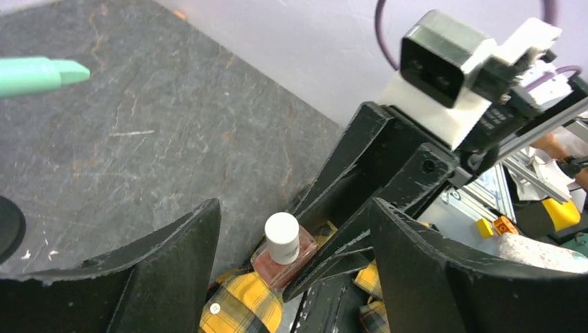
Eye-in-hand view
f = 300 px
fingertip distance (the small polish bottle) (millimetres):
28
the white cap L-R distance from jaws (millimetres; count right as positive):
-6
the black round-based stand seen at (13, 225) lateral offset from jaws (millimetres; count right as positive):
-341
